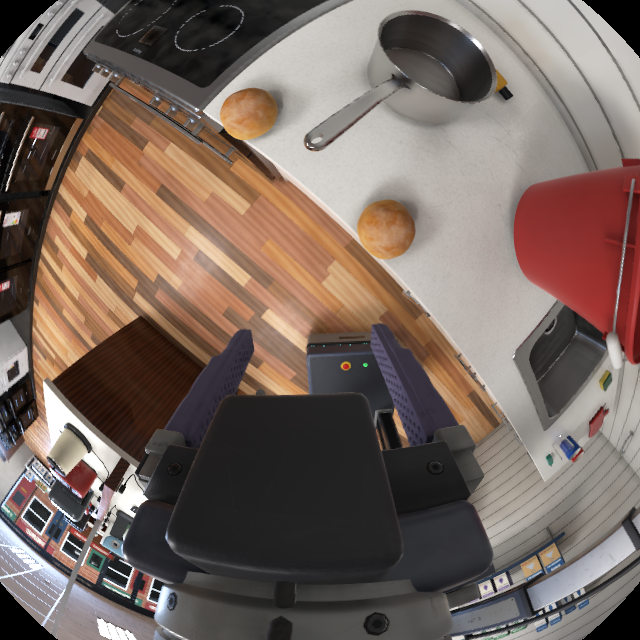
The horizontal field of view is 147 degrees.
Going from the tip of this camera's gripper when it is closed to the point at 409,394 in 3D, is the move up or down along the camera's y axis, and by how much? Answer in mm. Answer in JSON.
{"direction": "down", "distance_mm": 18}

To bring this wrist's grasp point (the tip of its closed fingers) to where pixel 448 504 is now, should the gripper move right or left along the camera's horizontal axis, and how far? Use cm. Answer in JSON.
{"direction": "right", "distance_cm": 3.4}

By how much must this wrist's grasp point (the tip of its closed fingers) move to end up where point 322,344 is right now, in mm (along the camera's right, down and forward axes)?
(18, 113, 1097)

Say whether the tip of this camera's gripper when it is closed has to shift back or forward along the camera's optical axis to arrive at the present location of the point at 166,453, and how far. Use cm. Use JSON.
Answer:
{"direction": "back", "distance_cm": 11.4}

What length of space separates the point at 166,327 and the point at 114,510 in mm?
1614

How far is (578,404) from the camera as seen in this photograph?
22.21 inches

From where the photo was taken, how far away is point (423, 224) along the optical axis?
1.174 feet

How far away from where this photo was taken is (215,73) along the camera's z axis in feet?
0.831

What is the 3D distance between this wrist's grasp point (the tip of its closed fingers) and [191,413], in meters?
0.098

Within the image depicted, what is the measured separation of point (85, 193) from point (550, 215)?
2.246 meters

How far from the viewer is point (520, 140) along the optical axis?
0.282 meters

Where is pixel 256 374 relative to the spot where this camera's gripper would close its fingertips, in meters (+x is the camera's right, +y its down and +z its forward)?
(-0.399, 0.335, 1.360)

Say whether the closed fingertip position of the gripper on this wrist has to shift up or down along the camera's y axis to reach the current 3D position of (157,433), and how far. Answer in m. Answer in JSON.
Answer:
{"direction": "down", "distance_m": 0.029}

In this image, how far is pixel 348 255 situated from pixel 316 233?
0.202m

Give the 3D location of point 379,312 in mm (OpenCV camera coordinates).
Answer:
(336, -42, 1383)

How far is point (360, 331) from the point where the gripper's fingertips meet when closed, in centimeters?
128.0

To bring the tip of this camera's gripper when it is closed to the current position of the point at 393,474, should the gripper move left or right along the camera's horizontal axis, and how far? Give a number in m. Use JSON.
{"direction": "right", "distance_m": 0.023}

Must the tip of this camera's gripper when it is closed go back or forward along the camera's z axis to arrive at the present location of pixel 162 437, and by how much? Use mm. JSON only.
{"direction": "back", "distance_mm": 100}

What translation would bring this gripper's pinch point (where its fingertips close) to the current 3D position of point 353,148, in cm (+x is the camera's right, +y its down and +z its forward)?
(5.7, -27.2, 14.6)

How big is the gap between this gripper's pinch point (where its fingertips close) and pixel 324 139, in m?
0.194
